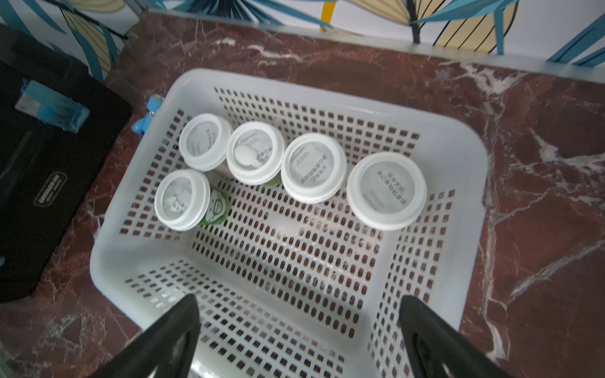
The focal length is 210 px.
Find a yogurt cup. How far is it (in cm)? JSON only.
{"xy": [385, 184], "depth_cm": 20.4}
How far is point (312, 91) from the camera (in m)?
0.217
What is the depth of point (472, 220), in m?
0.158
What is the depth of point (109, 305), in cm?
34.7
